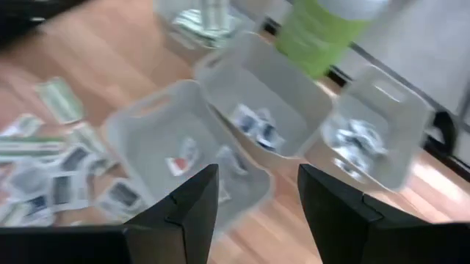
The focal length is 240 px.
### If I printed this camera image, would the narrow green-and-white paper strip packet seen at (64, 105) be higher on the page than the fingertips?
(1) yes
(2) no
1

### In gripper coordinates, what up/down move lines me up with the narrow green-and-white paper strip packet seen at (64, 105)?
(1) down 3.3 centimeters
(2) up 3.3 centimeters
1

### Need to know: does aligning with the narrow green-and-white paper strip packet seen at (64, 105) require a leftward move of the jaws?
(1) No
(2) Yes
2

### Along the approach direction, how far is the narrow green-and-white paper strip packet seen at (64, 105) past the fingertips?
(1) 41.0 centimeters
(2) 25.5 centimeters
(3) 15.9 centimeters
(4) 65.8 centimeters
2

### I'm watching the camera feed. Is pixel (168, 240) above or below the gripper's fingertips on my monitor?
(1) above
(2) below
2

